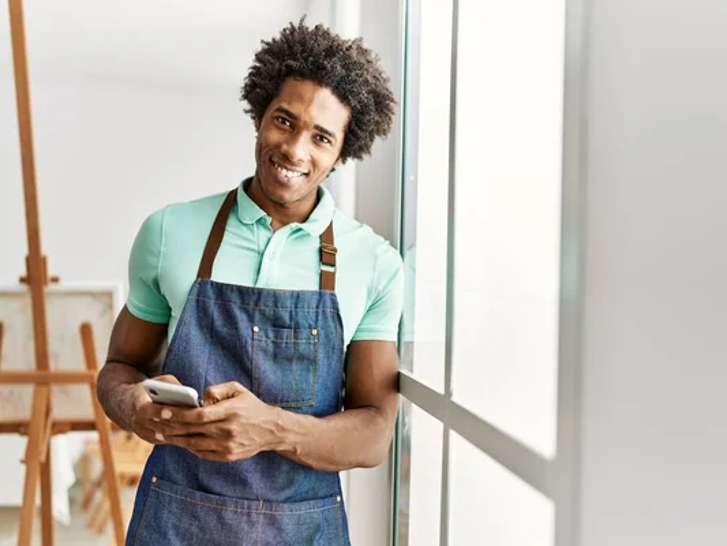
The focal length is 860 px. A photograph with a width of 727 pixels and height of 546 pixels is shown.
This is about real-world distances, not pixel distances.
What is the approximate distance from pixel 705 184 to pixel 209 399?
850 millimetres

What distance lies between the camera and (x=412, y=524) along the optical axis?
5.07 feet

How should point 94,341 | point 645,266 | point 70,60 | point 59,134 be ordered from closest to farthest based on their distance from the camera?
point 645,266, point 94,341, point 70,60, point 59,134

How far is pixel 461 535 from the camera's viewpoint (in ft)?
3.87

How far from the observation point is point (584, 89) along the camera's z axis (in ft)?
2.18

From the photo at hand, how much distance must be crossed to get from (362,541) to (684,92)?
1.53m

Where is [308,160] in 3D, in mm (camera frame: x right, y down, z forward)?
(-86, -177, 1350)

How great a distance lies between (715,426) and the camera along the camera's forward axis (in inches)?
18.4

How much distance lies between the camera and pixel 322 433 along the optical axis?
4.20 feet

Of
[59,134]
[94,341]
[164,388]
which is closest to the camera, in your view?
[164,388]

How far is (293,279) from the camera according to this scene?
138 cm

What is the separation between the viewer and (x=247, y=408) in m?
1.18

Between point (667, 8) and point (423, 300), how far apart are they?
975 mm

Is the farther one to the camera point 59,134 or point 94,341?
point 59,134

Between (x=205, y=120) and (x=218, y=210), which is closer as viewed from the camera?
(x=218, y=210)

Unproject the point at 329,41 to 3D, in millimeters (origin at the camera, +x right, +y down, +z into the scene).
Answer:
(-55, -373, 1386)

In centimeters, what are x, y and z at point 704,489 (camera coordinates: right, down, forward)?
(19, 12, 48)

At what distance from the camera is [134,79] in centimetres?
499

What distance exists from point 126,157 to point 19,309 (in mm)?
2642

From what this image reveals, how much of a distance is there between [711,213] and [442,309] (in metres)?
0.86

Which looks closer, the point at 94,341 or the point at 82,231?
the point at 94,341

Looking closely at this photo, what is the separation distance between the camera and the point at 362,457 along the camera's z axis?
52.2 inches

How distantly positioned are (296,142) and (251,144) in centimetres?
408
